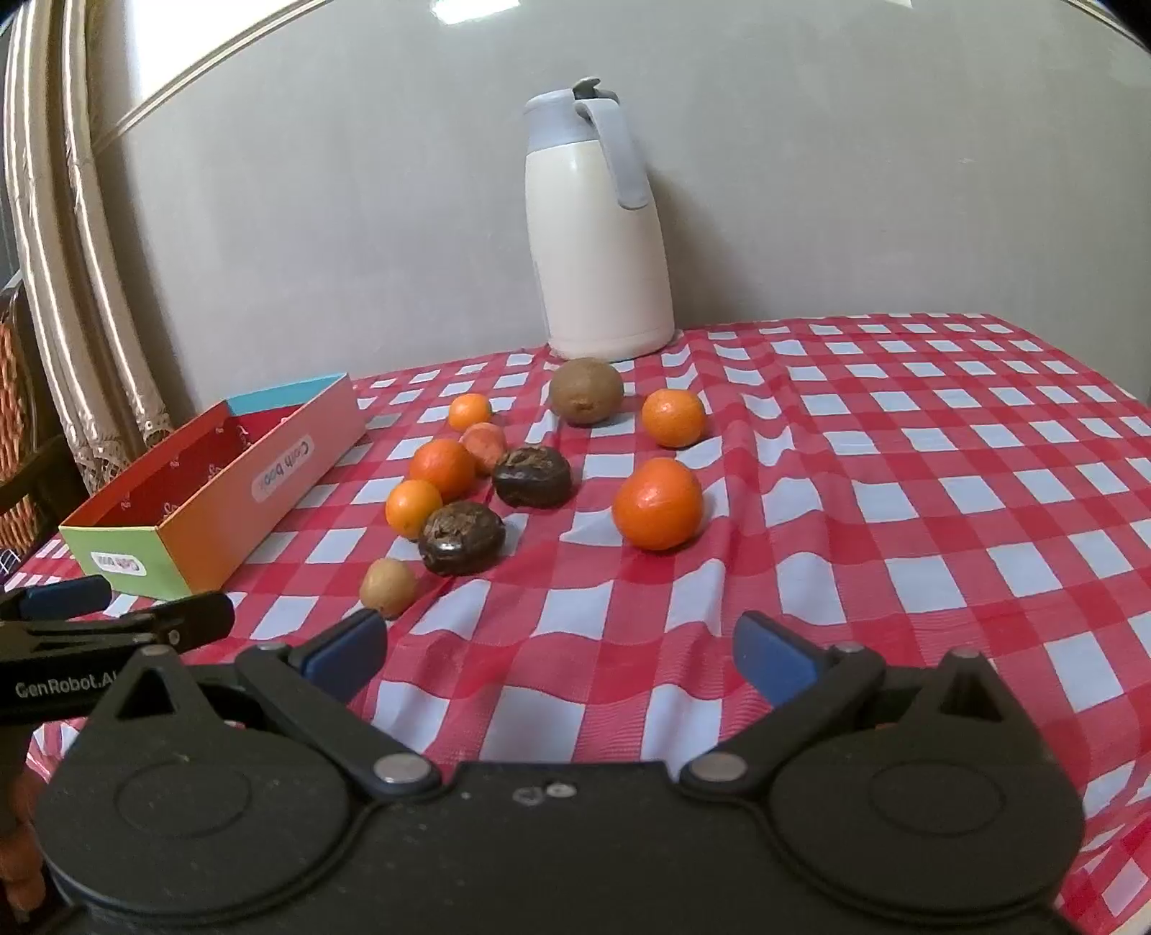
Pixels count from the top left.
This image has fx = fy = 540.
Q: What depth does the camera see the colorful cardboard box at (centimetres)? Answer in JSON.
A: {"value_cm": 23.9}
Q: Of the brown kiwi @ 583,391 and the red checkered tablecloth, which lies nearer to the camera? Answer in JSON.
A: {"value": "red checkered tablecloth"}
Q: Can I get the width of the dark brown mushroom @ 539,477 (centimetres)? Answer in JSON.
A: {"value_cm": 4.1}
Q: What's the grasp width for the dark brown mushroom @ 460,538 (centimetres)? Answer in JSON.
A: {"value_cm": 4.0}
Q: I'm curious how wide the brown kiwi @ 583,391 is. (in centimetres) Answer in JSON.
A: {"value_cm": 5.0}
